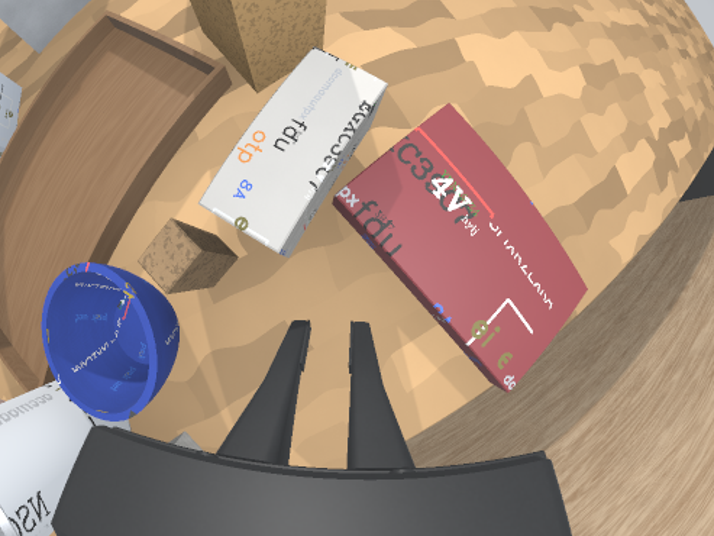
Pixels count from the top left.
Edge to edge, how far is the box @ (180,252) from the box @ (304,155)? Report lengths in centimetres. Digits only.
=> 1.0
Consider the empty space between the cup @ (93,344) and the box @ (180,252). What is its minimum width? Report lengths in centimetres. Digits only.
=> 1.3
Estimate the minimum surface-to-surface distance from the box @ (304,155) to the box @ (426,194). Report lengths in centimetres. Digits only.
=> 0.5
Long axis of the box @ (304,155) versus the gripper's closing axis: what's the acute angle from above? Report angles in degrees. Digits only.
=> 61
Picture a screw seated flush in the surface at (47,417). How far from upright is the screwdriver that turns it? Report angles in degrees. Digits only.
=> 90
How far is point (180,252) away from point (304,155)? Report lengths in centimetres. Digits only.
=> 6.1
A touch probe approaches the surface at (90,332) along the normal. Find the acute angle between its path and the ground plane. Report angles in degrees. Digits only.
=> 16
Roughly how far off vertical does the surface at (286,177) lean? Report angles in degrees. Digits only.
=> 90
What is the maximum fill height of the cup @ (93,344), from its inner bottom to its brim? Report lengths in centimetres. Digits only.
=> 5.0
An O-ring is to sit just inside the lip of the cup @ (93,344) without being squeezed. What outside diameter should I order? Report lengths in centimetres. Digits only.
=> 6.5
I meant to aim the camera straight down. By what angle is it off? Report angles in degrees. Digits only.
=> 7
